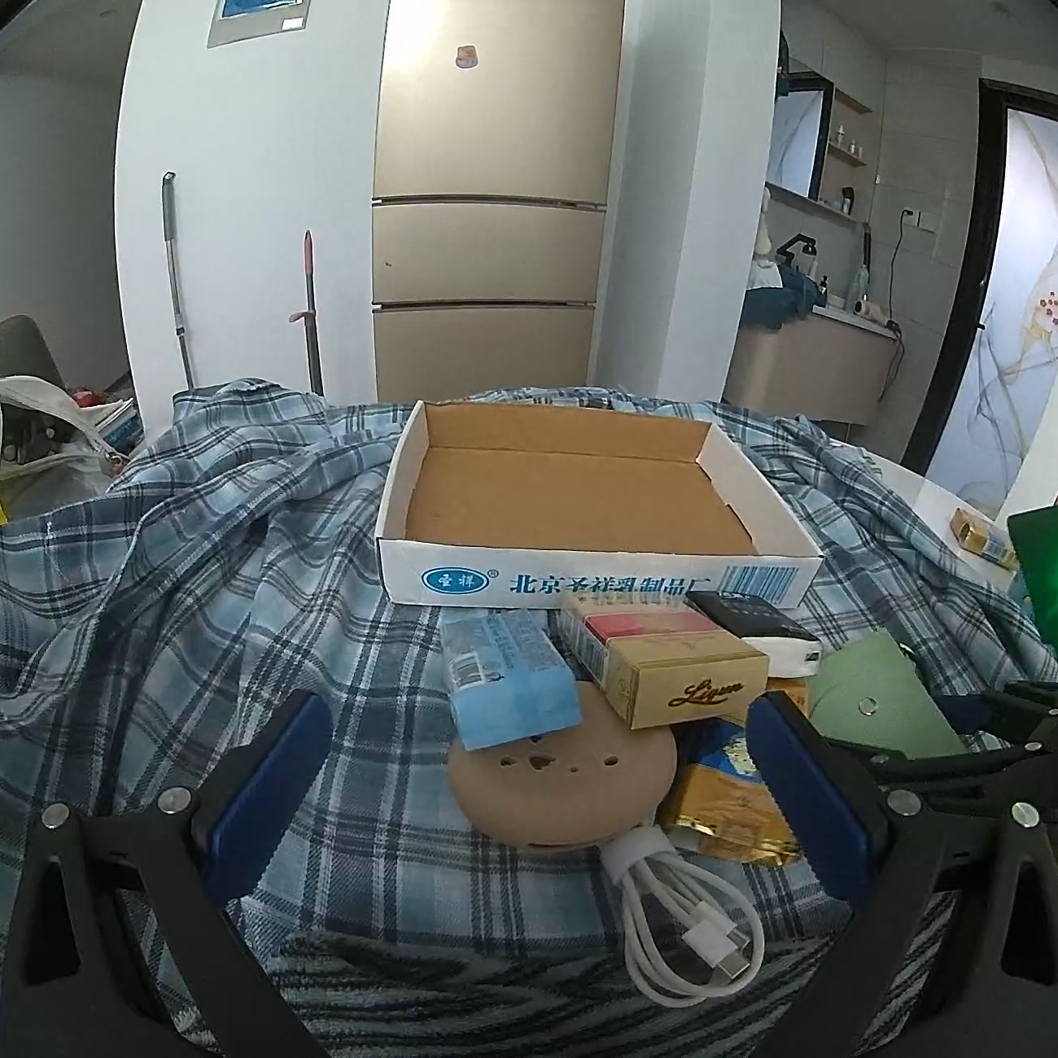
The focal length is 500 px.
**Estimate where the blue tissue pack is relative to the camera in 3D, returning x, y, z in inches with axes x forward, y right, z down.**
(6.3, -0.4, 1.8)

